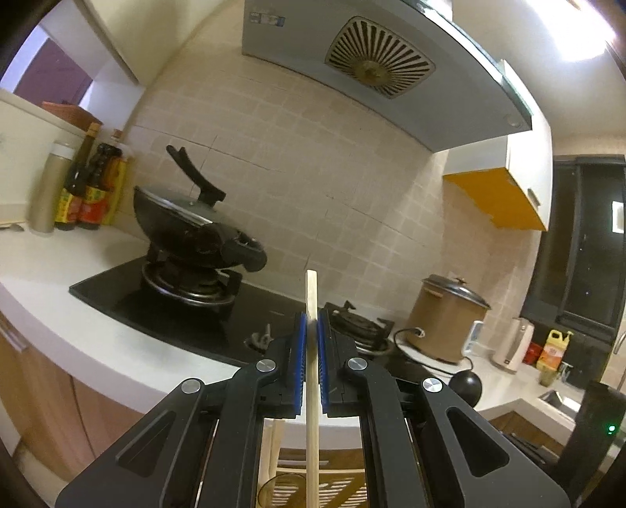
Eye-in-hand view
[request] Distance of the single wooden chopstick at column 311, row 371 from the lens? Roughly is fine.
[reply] 12 centimeters.
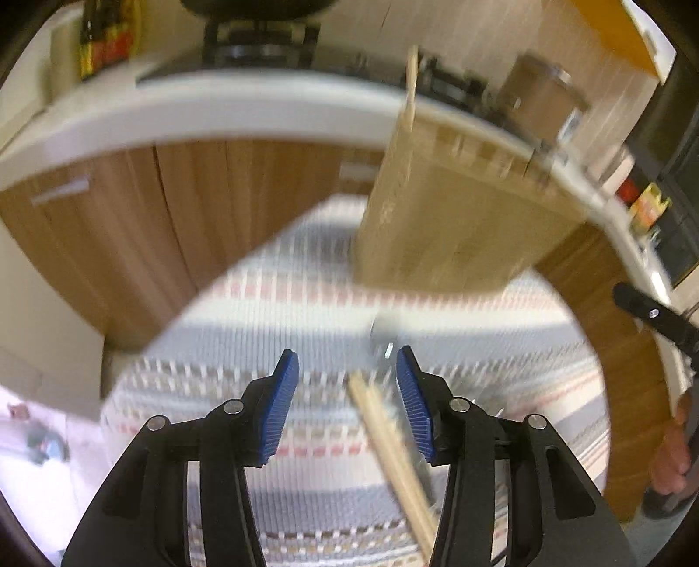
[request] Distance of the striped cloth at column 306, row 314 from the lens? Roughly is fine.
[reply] 22 centimeters.
